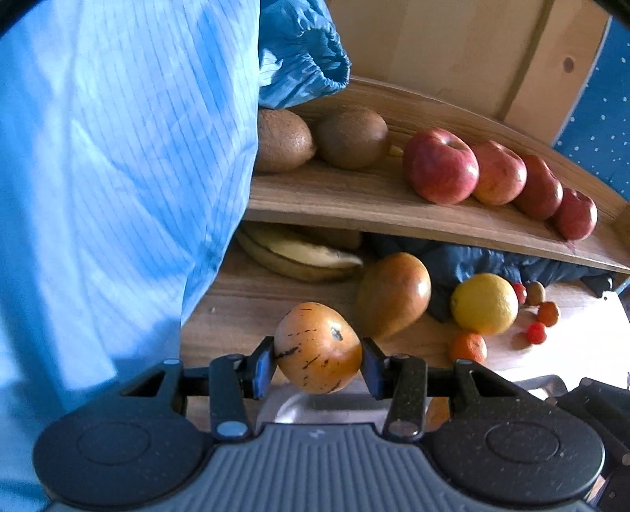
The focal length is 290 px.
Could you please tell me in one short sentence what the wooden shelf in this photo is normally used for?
It is normally used for storing or displaying items.

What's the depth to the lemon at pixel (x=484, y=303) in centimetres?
20.7

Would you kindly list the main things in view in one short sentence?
There is a black and grey gripper holding a speckled round fruit, with wooden shelves of assorted fruit, blue fabric and a metal tray.

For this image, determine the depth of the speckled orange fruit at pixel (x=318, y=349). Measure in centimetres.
11.8

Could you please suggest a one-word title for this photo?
Fruit

